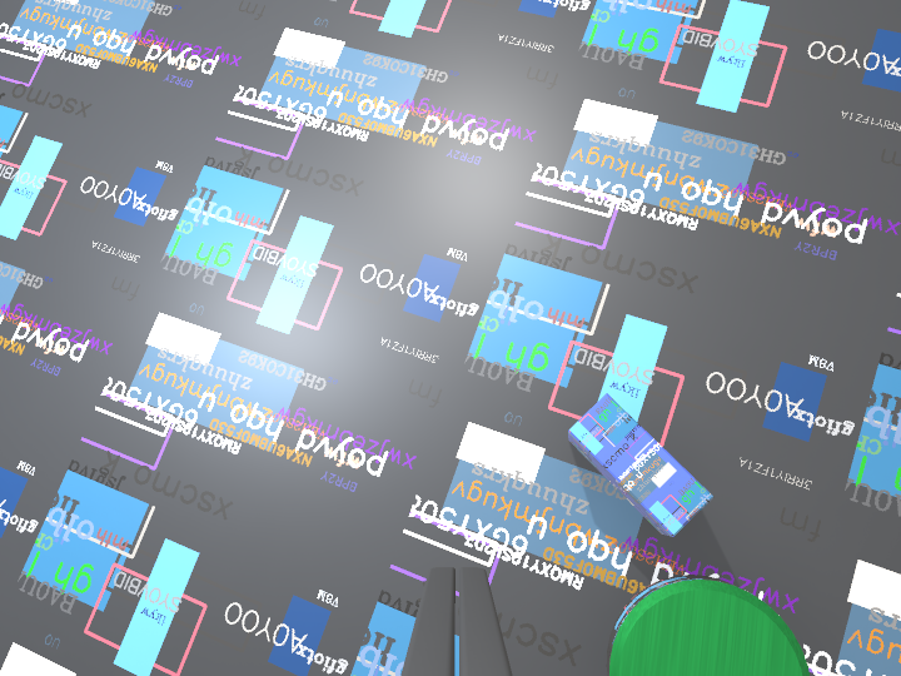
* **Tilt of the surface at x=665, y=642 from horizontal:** 0°
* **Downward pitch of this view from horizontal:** 74°
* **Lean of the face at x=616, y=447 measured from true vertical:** 90°
